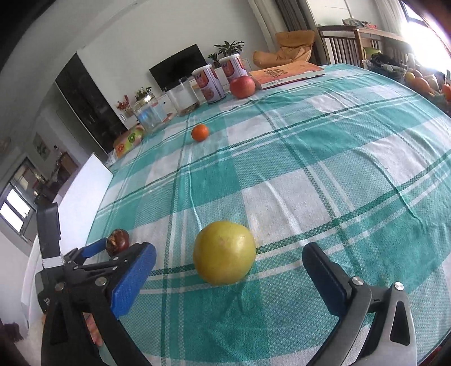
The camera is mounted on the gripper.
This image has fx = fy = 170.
* **the yellow fruit width:** 4.7 cm
* **the small orange tangerine physical width:** 3.5 cm
* **the yellow fruit vs the red apple nearer camera:** the yellow fruit
* **dist the yellow fruit seen at (224, 252) to the small orange tangerine seen at (200, 133):** 25.7 cm
* **depth reading for the small orange tangerine:** 31.2 cm
